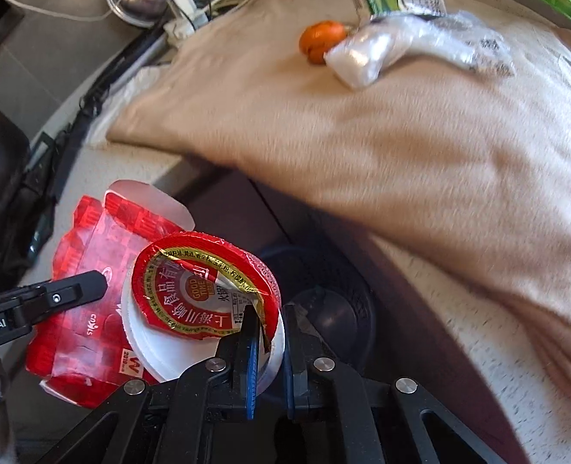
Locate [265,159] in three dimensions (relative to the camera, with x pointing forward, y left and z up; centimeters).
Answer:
(16.8, 1.3, 4.7)

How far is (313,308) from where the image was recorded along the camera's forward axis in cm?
57.5

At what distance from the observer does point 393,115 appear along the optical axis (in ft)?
0.479

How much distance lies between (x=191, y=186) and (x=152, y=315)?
0.603ft

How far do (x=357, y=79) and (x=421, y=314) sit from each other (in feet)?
0.532

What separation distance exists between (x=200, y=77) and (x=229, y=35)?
127mm

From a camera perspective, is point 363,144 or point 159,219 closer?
point 363,144

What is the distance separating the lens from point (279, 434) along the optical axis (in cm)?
72.2

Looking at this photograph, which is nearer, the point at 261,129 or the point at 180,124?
the point at 261,129

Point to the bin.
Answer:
(343,295)

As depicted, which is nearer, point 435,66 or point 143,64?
point 435,66

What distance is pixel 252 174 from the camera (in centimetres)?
17.8

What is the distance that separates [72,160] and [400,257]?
17.70 inches

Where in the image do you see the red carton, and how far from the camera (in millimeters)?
(77, 342), 118 millimeters

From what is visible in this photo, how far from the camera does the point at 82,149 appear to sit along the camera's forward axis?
0.327 meters

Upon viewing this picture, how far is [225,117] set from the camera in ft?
0.648

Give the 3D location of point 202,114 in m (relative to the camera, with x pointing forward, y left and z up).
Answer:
(0.210, 0.072, 0.104)

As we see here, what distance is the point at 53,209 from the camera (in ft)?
0.903

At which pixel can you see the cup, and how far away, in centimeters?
[154, 346], 10.5 centimeters

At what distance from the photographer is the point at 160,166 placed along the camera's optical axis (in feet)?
0.740
